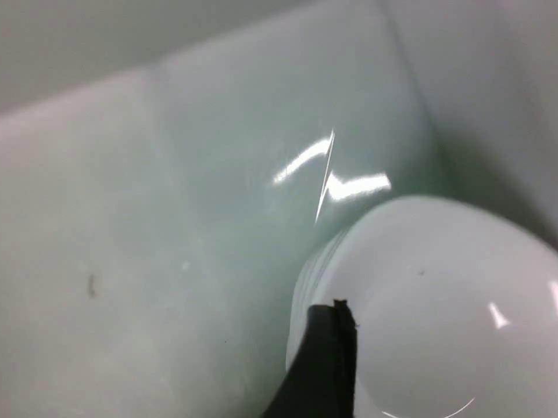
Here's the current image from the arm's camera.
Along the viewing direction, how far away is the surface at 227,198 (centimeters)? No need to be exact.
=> 31 cm
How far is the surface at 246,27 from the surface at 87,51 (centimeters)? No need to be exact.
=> 9 cm
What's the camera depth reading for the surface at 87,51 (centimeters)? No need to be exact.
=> 29 cm
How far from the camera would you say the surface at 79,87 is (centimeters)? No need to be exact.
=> 31 cm
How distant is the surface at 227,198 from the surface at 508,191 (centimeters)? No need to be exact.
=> 15 cm
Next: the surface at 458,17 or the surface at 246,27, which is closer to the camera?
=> the surface at 458,17
